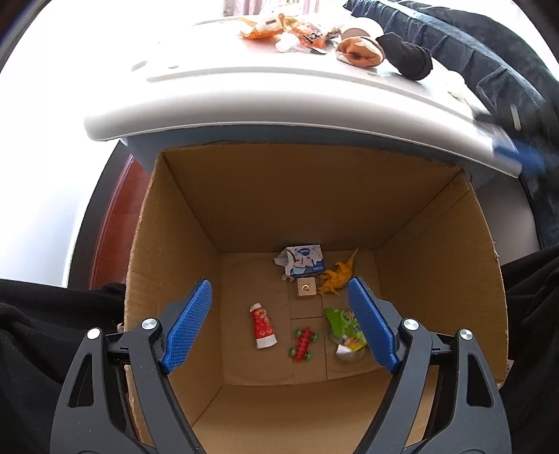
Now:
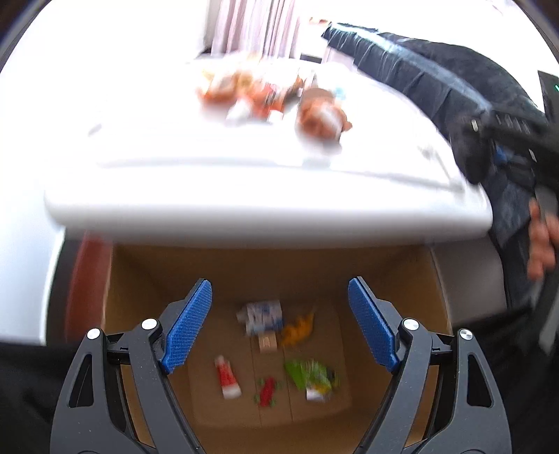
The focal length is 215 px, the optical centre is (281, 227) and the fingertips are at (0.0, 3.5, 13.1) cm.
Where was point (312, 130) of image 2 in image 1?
[356, 58]
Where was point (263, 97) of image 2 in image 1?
[308, 34]
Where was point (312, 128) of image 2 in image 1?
[357, 57]
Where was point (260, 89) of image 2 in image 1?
[303, 28]
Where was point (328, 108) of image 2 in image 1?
[370, 40]
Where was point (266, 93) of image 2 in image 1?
[309, 31]
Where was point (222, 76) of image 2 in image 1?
[266, 20]
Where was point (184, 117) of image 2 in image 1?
[232, 50]
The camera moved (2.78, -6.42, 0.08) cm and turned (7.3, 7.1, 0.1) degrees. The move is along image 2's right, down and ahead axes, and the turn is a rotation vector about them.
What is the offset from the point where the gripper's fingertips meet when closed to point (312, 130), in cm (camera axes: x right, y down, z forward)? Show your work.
Match in image 1: (356, 58)
Lens distortion: too large to triangulate
Depth ≈ 21.2 cm
Right of the camera ≈ 3.3 cm
Down from the camera ≈ -10.4 cm
From the fingertips = (right, down, depth) - fingertips = (3.3, -10.4, 21.2) - (0.0, 3.5, 13.1) = (3.3, -13.9, 8.1) cm
Is that point where the fingertips would close? no
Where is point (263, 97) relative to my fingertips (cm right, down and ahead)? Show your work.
Match in image 1: (308, 34)
Lens distortion: too large to triangulate
Depth ≈ 20.5 cm
Right of the camera ≈ -2.0 cm
Down from the camera ≈ -14.3 cm
From the fingertips = (right, down, depth) - fingertips = (-2.0, -14.3, 20.5) - (0.0, 3.5, 13.1) = (-2.0, -17.8, 7.4) cm
Is that point where the fingertips would close? no
